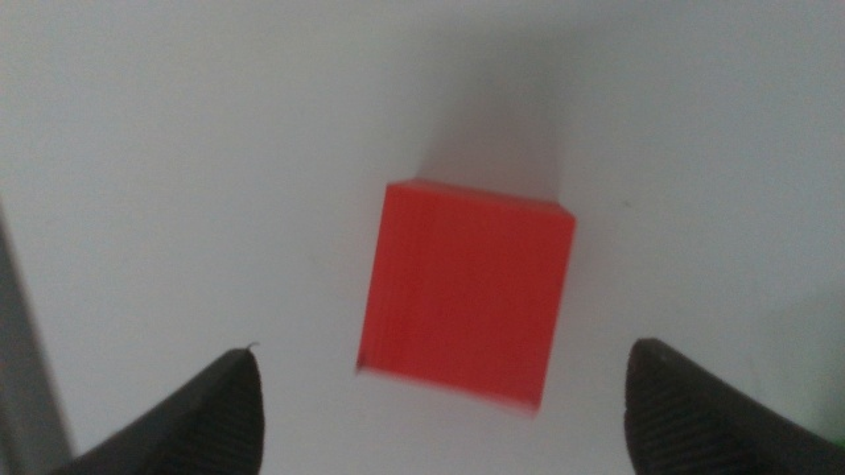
**Question:** In the end effector's frame, what is the left/right and up/down move toward the red cube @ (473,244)?
**Answer:** Right 0.009 m; up 0.014 m

**Question:** Is the red cube beyond where the jaws end up after a 0.03 m advance along their pointing direction?
(a) Yes
(b) No
**Answer:** a

